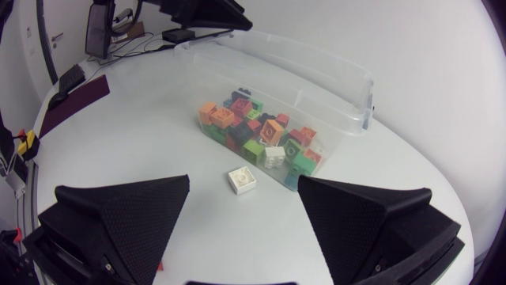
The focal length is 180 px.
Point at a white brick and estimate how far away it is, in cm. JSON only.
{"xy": [241, 181], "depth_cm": 26.2}
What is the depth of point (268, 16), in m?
0.564
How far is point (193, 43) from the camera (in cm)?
26.2
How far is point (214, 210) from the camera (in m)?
0.245
